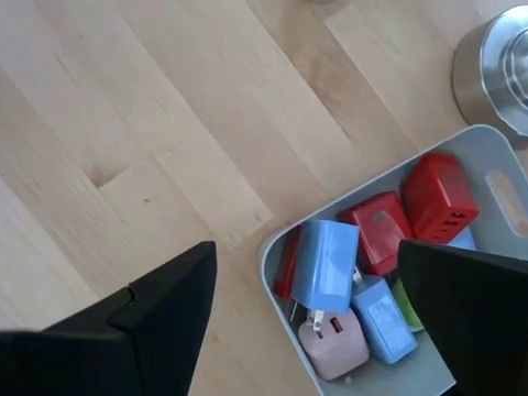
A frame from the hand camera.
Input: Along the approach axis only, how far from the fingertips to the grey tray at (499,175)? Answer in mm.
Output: 155 mm.
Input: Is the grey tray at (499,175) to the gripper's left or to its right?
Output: Right.
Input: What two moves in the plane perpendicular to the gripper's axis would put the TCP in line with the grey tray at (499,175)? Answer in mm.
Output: Right 153 mm, down 22 mm.
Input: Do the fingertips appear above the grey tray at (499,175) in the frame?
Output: No.
